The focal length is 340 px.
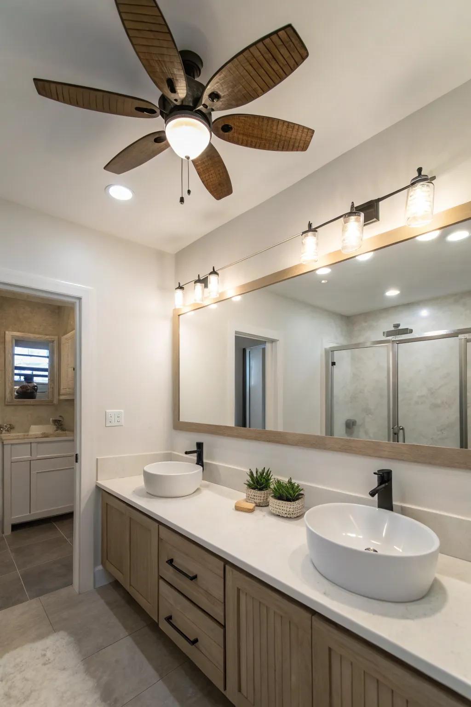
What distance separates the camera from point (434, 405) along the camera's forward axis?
1305 millimetres

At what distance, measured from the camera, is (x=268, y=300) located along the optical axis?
1968 millimetres

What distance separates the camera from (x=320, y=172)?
5.69 feet

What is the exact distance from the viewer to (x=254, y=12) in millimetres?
1062

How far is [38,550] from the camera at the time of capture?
2832 mm

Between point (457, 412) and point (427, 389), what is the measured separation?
0.13 m

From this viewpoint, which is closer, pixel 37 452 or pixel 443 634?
pixel 443 634

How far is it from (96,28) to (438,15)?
1.06 metres

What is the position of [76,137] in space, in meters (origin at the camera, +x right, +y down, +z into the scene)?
(-0.71, -0.96, 1.54)

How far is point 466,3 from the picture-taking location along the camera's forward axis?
40.3 inches

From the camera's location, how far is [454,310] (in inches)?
49.9

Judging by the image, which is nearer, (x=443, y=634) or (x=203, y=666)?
(x=443, y=634)

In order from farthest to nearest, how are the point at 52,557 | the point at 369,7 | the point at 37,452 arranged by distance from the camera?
the point at 37,452, the point at 52,557, the point at 369,7

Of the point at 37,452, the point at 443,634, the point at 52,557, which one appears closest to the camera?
the point at 443,634

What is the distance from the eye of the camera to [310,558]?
1.15 metres

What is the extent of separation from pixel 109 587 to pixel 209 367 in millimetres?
1585

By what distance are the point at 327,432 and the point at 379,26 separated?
4.94 ft

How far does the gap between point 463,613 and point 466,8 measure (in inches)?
68.4

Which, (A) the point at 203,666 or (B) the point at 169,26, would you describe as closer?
(B) the point at 169,26

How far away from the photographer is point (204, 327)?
7.97 ft

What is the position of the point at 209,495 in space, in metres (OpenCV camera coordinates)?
(-0.15, 0.80, 1.95)

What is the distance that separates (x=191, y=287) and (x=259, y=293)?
760mm

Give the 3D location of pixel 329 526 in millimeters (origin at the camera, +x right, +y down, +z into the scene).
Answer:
(361, 663, 1322)
